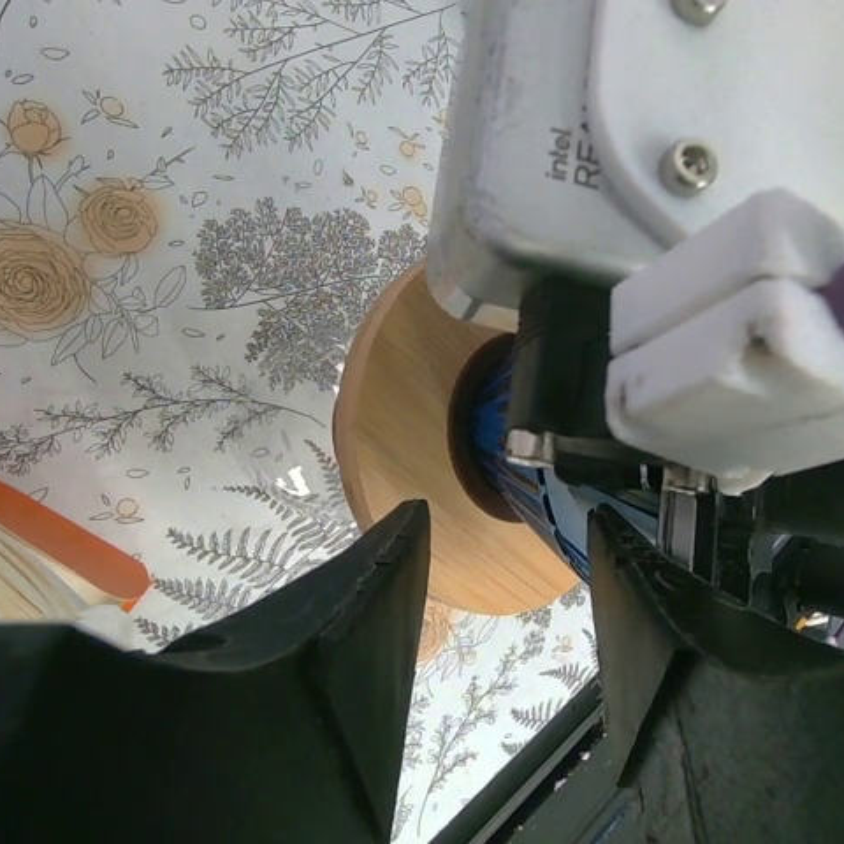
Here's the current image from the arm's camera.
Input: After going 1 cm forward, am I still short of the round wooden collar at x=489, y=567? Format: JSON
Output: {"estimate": true}
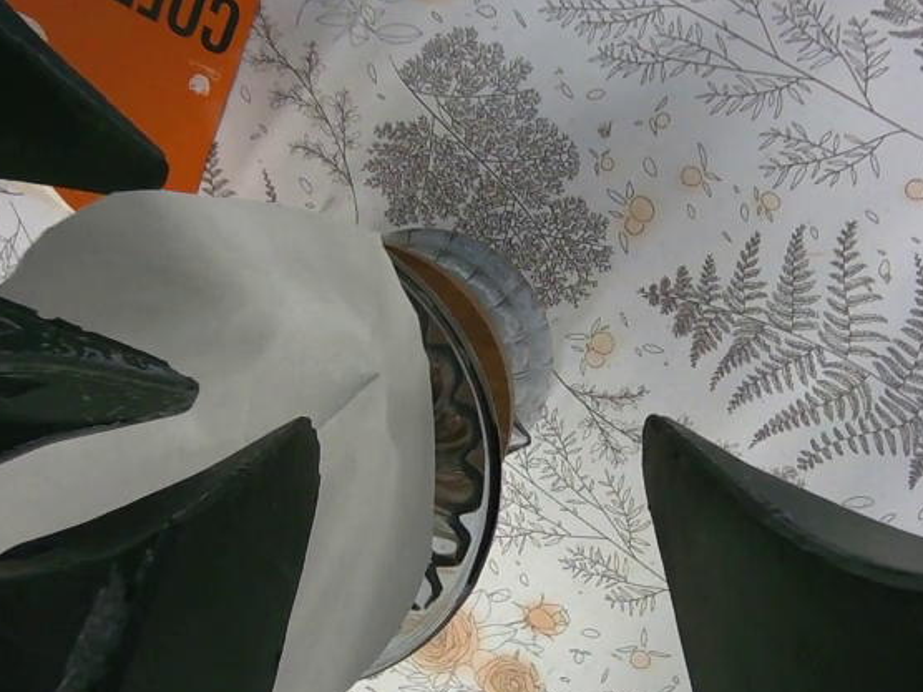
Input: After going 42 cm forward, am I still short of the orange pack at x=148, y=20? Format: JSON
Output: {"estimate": false}
